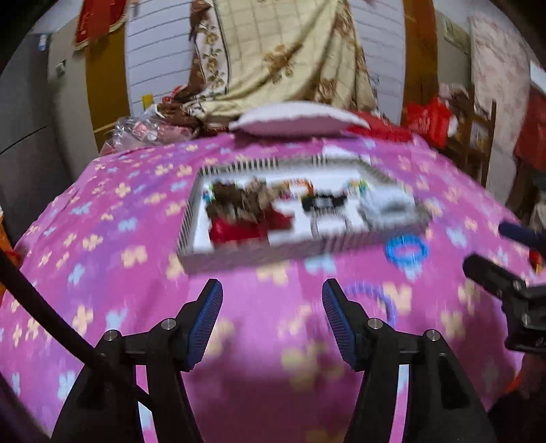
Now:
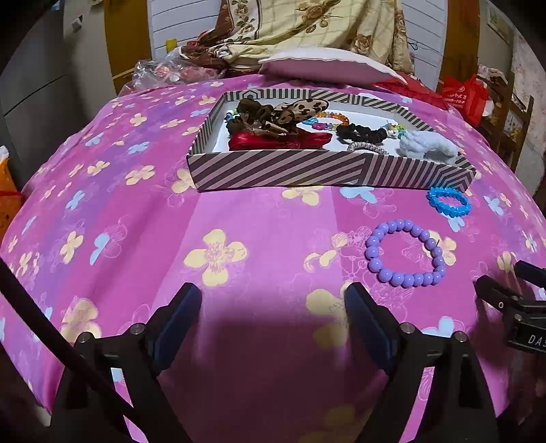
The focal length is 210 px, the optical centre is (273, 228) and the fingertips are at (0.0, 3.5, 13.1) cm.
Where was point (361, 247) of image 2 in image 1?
[322, 312]
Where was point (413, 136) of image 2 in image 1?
[370, 197]
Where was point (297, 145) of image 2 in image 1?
[266, 229]
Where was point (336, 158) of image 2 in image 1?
[299, 245]
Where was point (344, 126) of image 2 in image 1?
[308, 196]
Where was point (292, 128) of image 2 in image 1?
[261, 216]
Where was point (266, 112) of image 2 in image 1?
[237, 197]
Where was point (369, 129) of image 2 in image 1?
[331, 195]
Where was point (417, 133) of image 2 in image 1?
[375, 193]
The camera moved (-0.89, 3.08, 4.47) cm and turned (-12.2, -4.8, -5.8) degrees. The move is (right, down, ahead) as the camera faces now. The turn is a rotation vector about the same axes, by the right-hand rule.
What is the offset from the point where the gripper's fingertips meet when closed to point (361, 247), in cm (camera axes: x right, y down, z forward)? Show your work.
Same point in image 1: (322, 312)
Lens distortion: small
Corrected for the turn = (322, 312) rotated by (12.2, 4.8, 5.8) degrees = (331, 270)
Parallax in x = 331 - 361 = -30 px
Pixels from centre = 331 - 273 = 58 px
Depth = (focal length * move right - pixels from centre * move ahead) / parallax = (210 * (-0.89) - 58 * 4.47) / (-30) = (-186.9 - 259.26) / (-30) = -446.16 / (-30) = 14.9 cm
Right of the camera ~ 6.7 cm
Down from the camera ~ 1.4 cm
From the fingertips = (right, down, depth) - fingertips = (6.7, 1.4, 14.9) - (0.0, 3.5, 13.1) = (6.7, -2.1, 1.8) cm
Between the fingers? no
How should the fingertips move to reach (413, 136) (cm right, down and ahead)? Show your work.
Same point in image 1: (370, 197)
Lens distortion: too large to triangulate
Depth ~ 19.7 cm
Right of the camera ~ 17.2 cm
Down from the camera ~ -11.3 cm
From the fingertips = (right, down, depth) - fingertips = (17.2, -11.3, 19.7) - (0.0, 3.5, 13.1) = (17.2, -14.8, 6.6) cm
Between the fingers? no
